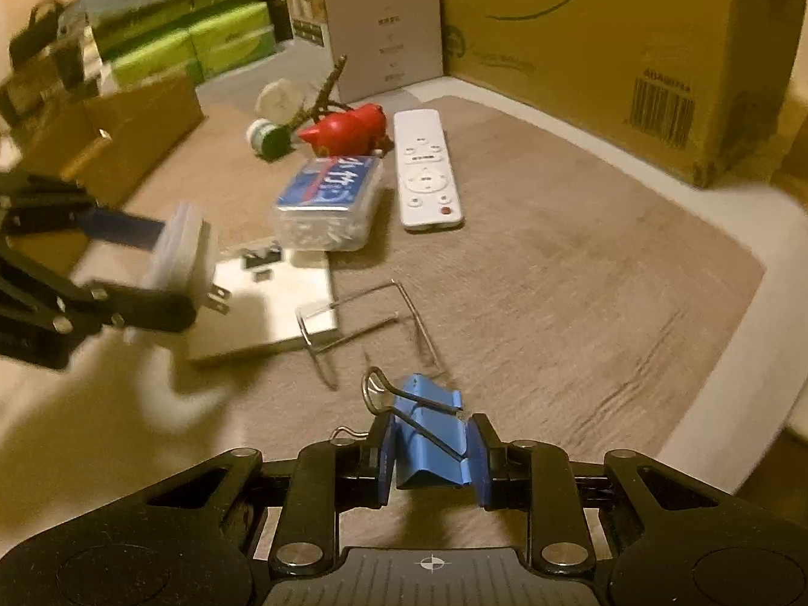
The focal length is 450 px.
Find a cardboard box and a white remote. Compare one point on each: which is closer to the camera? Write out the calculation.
Cardboard box: pixel (645, 20), depth ~ 25.3 cm
White remote: pixel (427, 184), depth ~ 30.3 cm
Compare the depths: 25.3 < 30.3
Closer to the camera: cardboard box
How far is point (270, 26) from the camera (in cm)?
58.1
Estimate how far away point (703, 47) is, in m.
0.231
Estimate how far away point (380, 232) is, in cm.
29.1
